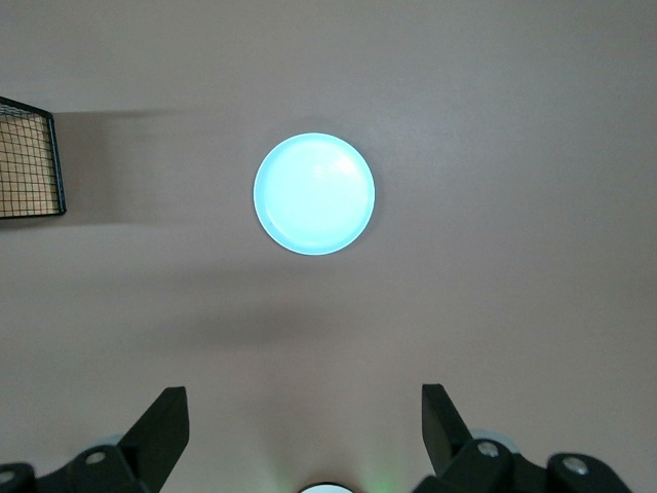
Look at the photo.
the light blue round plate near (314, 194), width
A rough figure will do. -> about 19 cm
